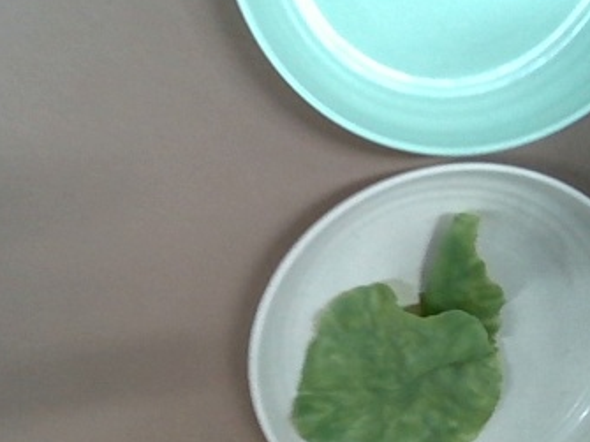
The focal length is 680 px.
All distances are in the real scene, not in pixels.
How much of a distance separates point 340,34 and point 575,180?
5.27 inches

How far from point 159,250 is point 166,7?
0.367ft

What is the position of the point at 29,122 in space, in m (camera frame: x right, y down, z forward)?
(-0.123, -0.045, 0.315)

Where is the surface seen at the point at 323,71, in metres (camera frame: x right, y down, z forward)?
(0.012, -0.063, 0.297)

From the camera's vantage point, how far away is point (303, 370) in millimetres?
341

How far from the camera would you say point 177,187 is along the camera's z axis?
1.070ft

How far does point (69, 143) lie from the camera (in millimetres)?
318

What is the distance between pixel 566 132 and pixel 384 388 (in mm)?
151

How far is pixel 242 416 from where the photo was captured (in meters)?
0.360

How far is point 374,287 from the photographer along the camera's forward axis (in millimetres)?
333

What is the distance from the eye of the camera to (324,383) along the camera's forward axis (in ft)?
1.125

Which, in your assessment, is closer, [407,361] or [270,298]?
[270,298]

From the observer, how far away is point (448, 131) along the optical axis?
1.005 feet

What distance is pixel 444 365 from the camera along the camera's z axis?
34.2 cm

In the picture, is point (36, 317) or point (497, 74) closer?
point (497, 74)

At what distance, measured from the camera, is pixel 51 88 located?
312 mm

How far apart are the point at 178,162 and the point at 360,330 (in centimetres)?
12.0

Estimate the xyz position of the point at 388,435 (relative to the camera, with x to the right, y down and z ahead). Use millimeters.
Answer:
(49, 113, 353)

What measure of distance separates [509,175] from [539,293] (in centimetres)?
6.8

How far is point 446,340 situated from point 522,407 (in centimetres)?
6.3
